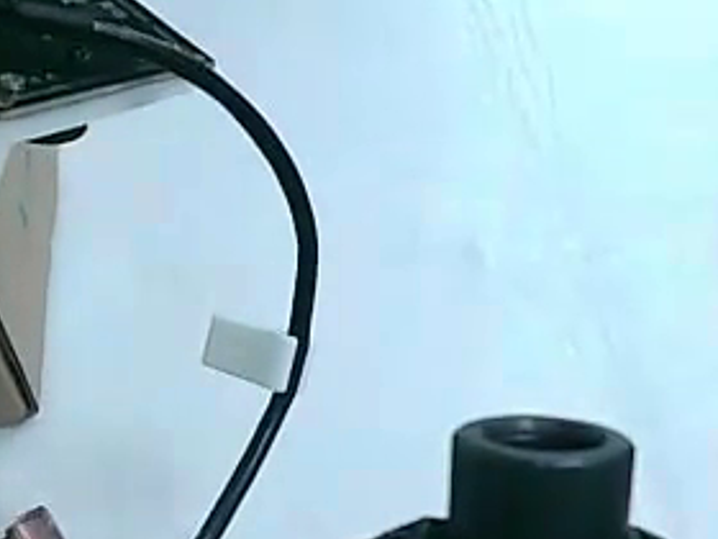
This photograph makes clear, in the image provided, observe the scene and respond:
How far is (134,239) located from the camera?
35.4 cm

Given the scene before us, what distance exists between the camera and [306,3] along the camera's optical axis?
439 millimetres

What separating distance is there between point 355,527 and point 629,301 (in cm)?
10.4

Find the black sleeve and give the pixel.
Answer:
(537, 494)

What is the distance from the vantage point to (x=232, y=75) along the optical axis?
1.347 ft

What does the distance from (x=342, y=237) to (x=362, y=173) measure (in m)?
0.03

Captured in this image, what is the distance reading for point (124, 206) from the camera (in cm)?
36.5

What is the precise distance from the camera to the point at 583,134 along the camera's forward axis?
37.6 centimetres

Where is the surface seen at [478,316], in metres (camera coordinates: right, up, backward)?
(0.033, -0.013, -0.321)

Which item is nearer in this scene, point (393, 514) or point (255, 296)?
point (393, 514)

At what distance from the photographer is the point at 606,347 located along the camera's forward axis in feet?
1.01

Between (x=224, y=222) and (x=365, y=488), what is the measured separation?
0.11m

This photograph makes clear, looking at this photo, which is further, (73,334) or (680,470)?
(73,334)

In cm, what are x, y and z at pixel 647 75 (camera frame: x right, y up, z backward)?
(9.9, 6.7, -39.7)

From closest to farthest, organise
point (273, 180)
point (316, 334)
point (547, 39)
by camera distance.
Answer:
point (316, 334)
point (273, 180)
point (547, 39)

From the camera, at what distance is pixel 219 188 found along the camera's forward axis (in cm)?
36.8

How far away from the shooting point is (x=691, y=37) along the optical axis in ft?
1.35
